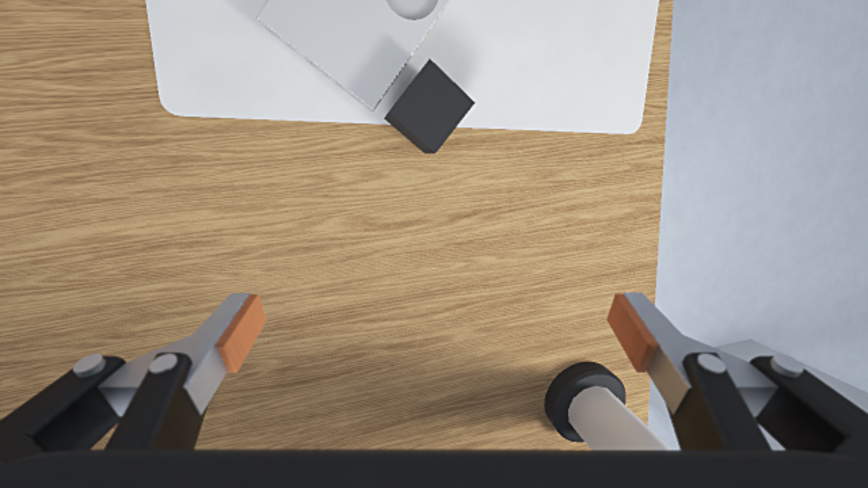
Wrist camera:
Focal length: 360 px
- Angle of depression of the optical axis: 72 degrees
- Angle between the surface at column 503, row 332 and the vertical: 90 degrees
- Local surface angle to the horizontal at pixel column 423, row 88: 0 degrees
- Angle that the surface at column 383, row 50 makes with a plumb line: 90 degrees
